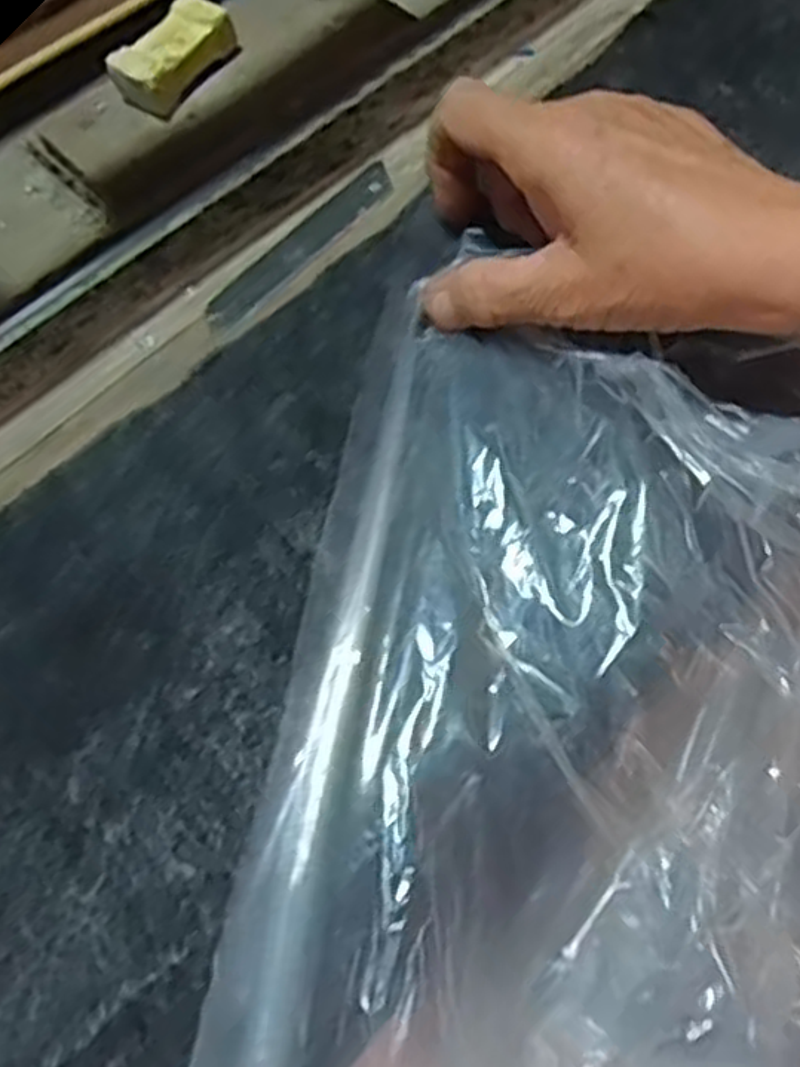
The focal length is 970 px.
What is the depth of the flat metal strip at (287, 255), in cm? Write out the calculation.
Edge pixels: (209, 323), (386, 172)
True span ≈ 9.0 cm
Apparent span = √((386 − 209)² + (323 − 172)²) = 233 px
Depth = focal length × true span ÷ apparent span = 970 × 9.0 ÷ 233 = 37.5 cm
